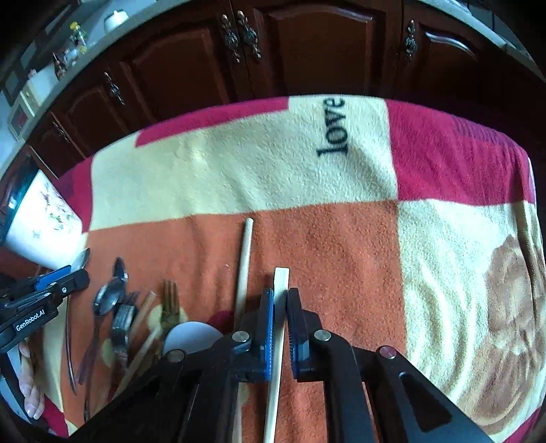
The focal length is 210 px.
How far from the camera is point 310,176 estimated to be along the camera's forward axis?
6.07 inches

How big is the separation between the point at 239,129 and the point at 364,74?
49.6cm

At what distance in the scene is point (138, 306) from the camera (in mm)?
143

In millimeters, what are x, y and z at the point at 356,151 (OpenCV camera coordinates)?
(63, -70, 144)

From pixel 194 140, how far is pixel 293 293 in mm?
156

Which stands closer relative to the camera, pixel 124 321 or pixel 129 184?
pixel 124 321

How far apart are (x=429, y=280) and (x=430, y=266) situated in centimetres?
1.1

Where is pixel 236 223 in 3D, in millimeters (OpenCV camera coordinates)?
(-30, -15, 160)

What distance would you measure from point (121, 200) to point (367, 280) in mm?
252

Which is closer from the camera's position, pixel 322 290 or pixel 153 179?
pixel 322 290

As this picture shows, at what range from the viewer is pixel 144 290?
149 millimetres

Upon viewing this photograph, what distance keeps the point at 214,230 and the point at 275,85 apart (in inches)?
20.04

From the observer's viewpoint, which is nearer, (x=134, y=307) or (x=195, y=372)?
(x=195, y=372)

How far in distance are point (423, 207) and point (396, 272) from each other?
0.061m

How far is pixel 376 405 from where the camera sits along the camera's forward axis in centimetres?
5.2

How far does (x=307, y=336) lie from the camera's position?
0.081 m

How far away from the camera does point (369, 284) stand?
0.128m

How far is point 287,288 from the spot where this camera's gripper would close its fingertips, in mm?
11

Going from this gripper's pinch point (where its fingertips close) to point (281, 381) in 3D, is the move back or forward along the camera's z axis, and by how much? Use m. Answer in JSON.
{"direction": "back", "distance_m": 0.020}

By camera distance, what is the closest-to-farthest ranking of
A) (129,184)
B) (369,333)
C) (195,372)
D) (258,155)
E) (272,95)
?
(195,372) → (369,333) → (258,155) → (129,184) → (272,95)

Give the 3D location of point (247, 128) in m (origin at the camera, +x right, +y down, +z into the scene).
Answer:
(-0.023, -0.095, 0.157)

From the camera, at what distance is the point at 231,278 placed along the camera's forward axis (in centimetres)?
14.3

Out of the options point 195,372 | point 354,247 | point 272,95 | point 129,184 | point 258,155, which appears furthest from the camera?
point 272,95

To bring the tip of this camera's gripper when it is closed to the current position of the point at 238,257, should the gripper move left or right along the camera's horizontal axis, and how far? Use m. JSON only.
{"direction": "left", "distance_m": 0.028}

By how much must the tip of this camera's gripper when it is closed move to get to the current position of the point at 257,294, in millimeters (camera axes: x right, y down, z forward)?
(-13, -2, 7)

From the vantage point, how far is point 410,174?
140 mm

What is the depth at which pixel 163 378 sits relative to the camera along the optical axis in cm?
5.4
